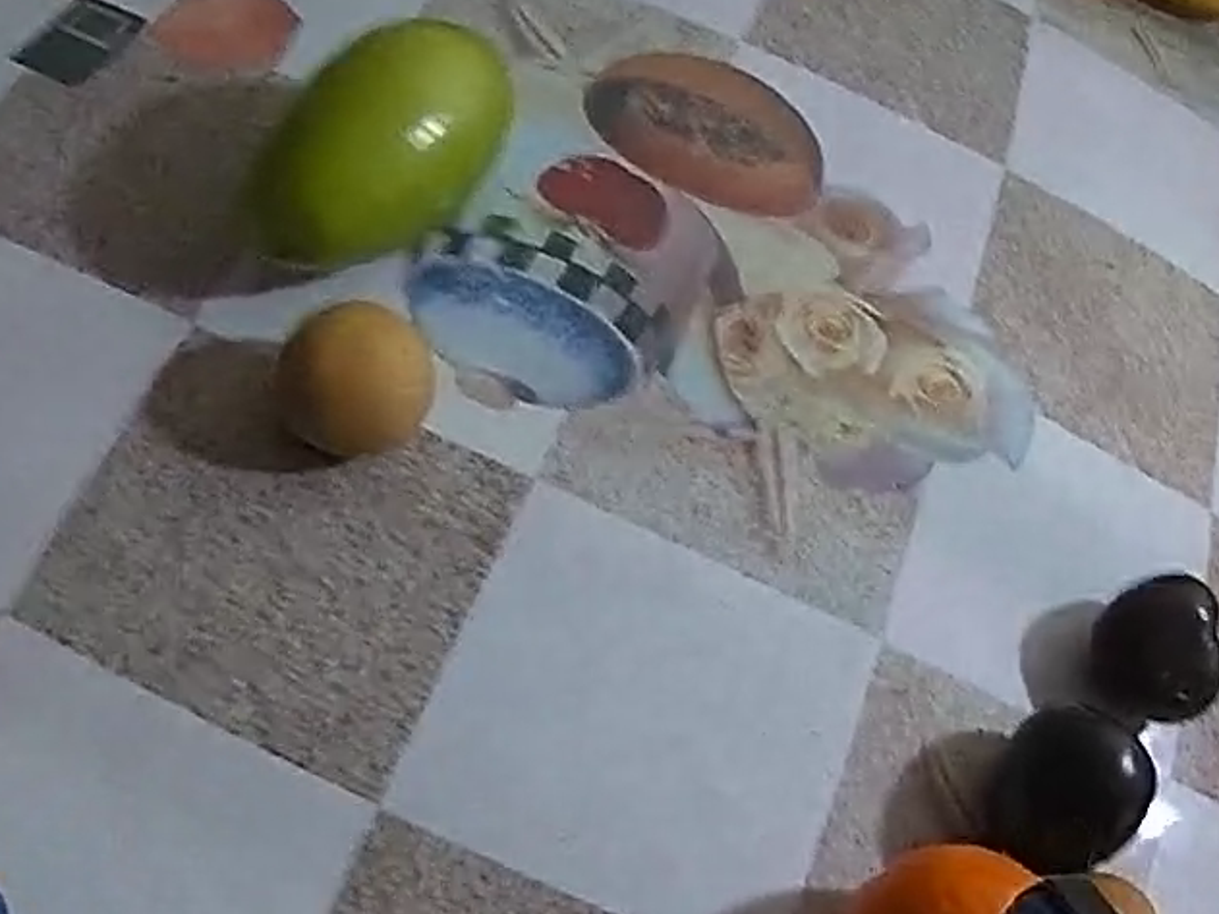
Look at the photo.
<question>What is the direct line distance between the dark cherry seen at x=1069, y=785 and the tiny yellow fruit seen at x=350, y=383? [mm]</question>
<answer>I get 128 mm.</answer>
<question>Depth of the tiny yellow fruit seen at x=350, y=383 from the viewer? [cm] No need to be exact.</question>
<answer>I'd say 18 cm.</answer>
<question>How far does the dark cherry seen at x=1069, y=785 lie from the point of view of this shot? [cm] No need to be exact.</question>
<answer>It's 17 cm away.</answer>
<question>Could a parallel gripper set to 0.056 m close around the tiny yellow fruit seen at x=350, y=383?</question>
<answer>yes</answer>
